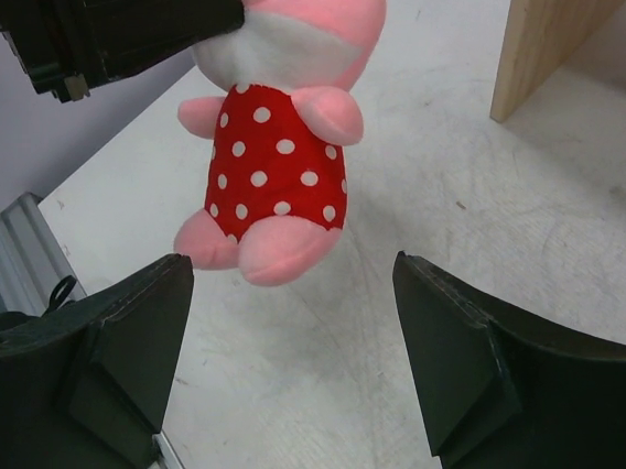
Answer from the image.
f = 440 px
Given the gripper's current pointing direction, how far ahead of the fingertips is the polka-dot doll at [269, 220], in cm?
Close to 5 cm.
